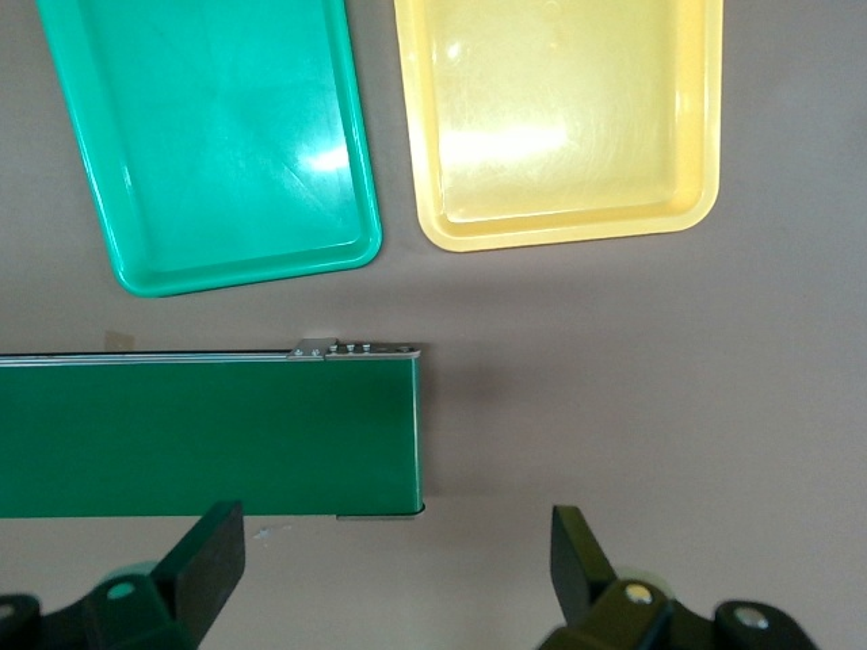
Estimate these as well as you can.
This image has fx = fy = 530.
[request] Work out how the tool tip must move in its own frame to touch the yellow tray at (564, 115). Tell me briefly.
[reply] 12.8 centimeters right, 21.3 centimeters up and 33.0 centimeters forward in the hand's frame.
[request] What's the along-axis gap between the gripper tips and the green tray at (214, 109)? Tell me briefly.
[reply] 33.9 centimeters.
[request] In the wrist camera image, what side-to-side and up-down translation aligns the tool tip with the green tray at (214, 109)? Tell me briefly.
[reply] Jog 18.8 centimeters left and 22.1 centimeters up.
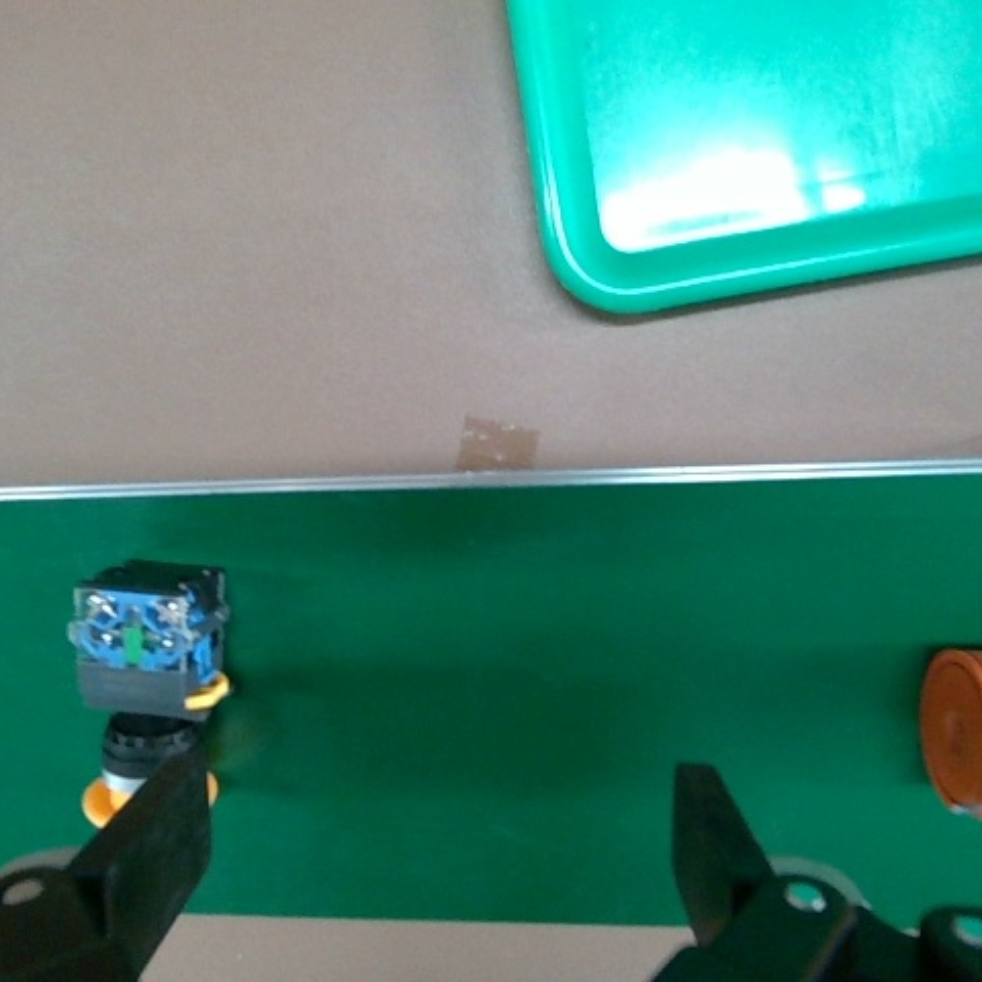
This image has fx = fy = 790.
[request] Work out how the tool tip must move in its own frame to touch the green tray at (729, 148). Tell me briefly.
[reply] 9.3 centimeters right, 16.8 centimeters up and 13.5 centimeters forward in the hand's frame.
